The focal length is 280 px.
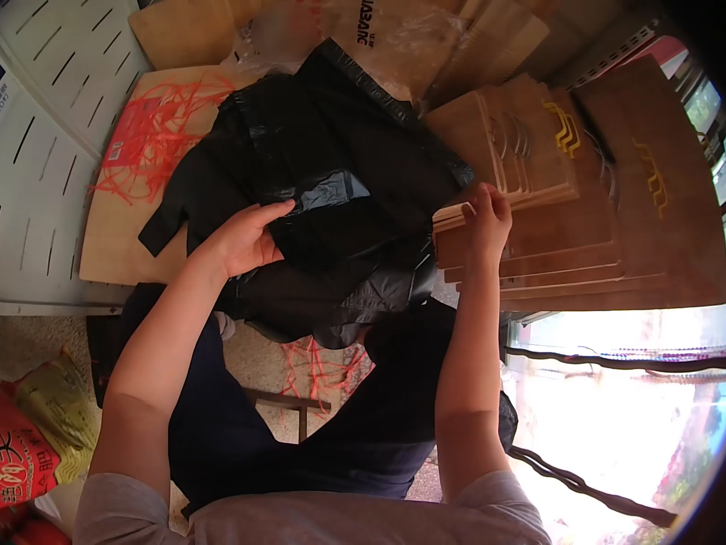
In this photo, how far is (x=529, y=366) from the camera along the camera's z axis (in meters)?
0.781

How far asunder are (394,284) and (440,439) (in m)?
0.232

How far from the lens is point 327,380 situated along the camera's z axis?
808 mm

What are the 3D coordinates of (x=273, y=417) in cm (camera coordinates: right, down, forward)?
(-26.6, 45.3, 74.9)

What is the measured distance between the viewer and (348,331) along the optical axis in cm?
38.4

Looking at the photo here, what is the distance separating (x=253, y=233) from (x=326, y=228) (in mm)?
95

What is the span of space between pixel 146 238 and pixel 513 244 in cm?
77.3

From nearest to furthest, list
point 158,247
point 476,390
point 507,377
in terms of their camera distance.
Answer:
point 476,390
point 158,247
point 507,377

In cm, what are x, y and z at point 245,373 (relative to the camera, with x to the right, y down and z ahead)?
(-34.1, 30.0, 73.3)

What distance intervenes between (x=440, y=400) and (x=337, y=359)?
0.517 meters

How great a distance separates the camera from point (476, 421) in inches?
11.85

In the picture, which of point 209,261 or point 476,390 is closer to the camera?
point 209,261

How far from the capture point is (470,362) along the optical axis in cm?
33.4

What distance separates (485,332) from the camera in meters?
0.335

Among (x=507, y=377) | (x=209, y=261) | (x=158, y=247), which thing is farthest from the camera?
(x=507, y=377)

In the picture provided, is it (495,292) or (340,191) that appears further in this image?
(340,191)

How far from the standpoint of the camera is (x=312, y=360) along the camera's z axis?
0.799 meters

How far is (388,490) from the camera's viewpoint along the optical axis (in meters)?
0.363

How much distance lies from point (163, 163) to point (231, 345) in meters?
0.555

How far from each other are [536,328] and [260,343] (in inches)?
44.42

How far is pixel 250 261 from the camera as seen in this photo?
0.321 metres

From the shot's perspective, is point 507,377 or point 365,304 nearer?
point 365,304

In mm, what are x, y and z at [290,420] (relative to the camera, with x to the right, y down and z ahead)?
(-214, 460, 758)
